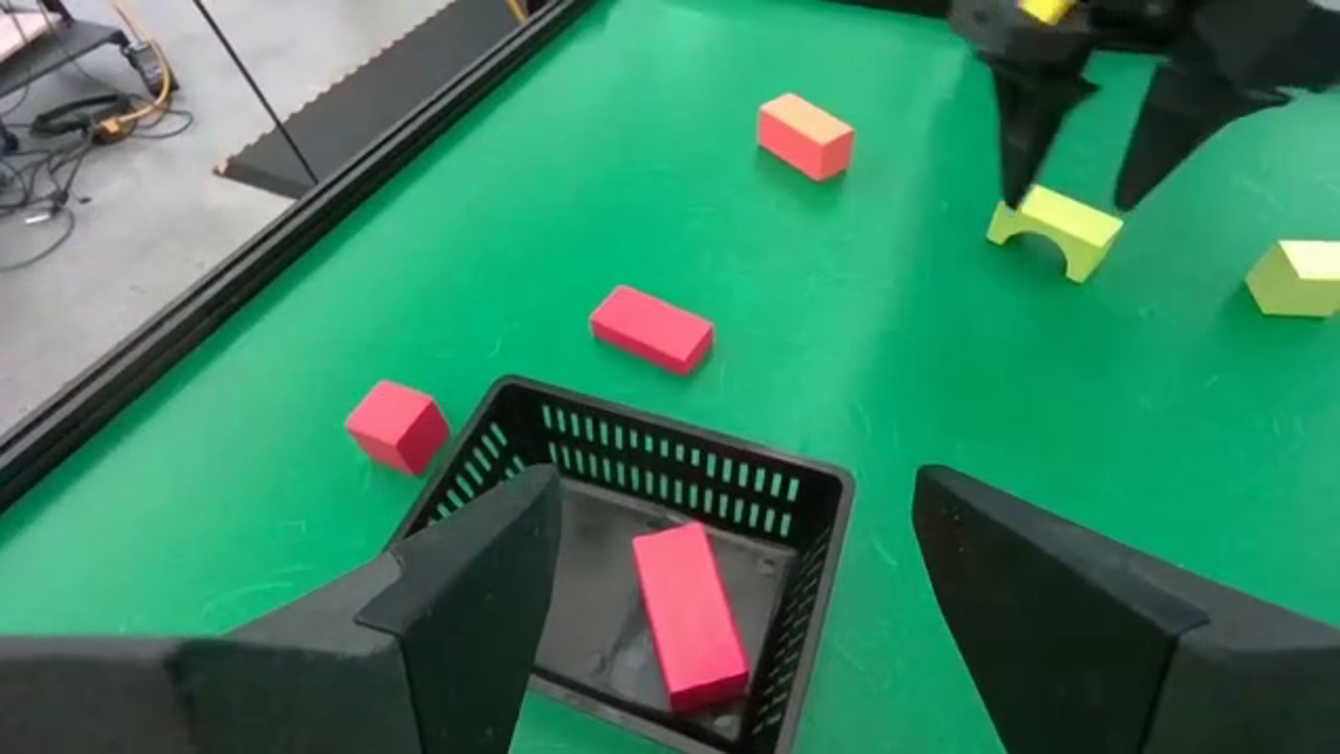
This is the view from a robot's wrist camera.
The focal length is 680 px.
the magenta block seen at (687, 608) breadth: 3.2 centimeters.
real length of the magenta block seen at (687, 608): 7.1 centimeters.
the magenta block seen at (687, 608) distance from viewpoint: 26.9 centimeters.
